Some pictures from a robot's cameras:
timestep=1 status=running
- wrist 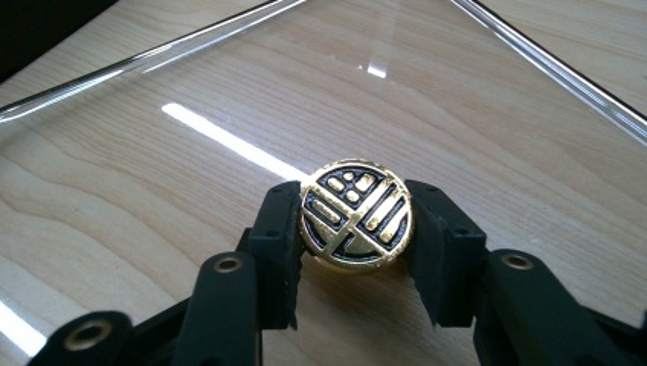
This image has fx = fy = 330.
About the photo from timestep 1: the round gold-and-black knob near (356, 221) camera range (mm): 86
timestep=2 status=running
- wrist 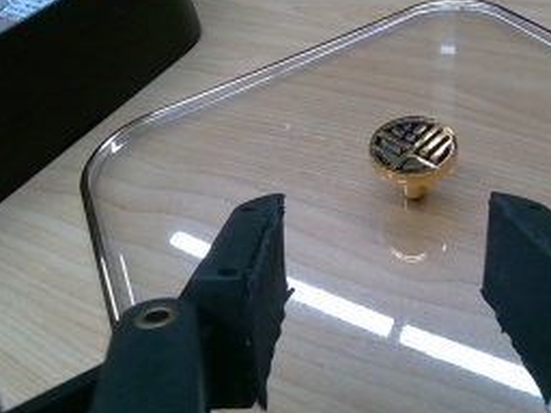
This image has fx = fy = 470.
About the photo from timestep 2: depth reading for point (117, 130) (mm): 271
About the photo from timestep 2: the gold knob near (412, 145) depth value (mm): 169
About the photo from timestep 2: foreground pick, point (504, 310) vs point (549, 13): point (504, 310)
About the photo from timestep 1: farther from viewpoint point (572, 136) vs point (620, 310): point (572, 136)
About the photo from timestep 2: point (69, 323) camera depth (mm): 191
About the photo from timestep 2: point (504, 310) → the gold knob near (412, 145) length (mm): 94
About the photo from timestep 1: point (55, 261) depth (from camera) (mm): 118
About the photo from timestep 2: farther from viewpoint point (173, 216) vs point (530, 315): point (173, 216)
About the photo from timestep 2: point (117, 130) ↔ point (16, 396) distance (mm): 143
